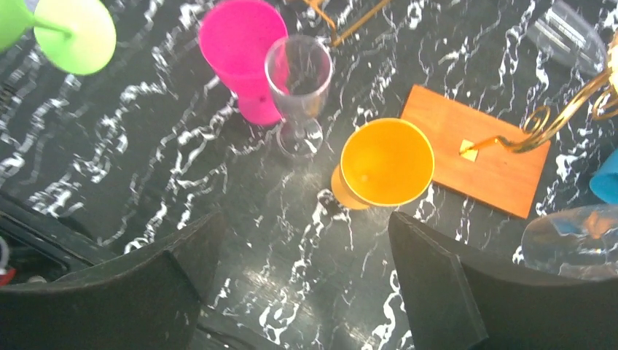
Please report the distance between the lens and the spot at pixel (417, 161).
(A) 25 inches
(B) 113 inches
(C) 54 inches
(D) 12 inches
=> (D) 12 inches
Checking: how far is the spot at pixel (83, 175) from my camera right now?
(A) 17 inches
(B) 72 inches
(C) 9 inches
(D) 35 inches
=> (A) 17 inches
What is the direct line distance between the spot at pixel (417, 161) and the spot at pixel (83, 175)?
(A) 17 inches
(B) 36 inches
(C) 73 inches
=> (A) 17 inches
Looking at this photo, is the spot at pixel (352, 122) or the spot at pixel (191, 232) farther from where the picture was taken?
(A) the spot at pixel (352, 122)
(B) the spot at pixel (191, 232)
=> (A) the spot at pixel (352, 122)
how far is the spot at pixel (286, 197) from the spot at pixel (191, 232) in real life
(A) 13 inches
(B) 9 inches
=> (A) 13 inches
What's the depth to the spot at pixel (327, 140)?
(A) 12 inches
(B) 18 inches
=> (B) 18 inches
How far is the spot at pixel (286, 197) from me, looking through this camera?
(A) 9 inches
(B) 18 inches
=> (B) 18 inches
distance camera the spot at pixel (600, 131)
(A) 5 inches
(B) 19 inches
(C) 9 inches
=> (B) 19 inches
